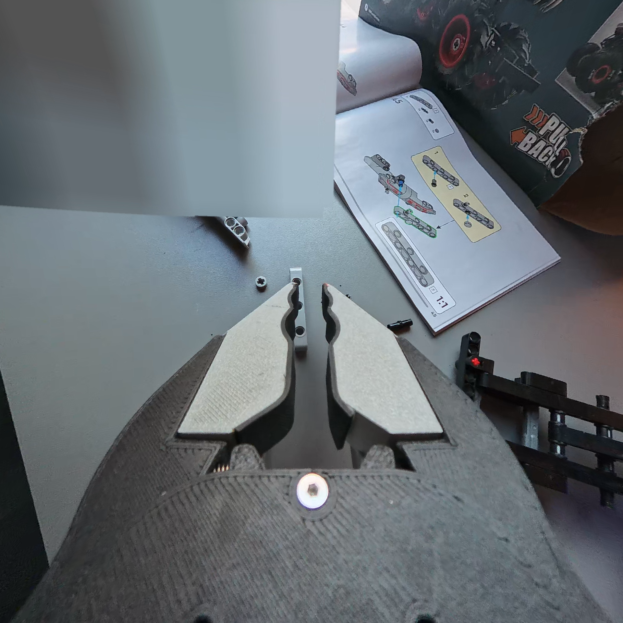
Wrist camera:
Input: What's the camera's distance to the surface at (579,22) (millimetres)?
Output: Close to 150mm.
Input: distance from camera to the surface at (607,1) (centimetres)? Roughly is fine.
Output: Somewhere near 14cm.
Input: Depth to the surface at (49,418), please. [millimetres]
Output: The depth is 140mm.
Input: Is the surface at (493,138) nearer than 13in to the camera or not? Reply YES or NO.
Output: YES
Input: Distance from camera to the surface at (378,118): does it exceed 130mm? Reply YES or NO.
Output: YES
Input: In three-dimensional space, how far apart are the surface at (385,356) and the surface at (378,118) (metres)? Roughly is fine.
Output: ~0.22m
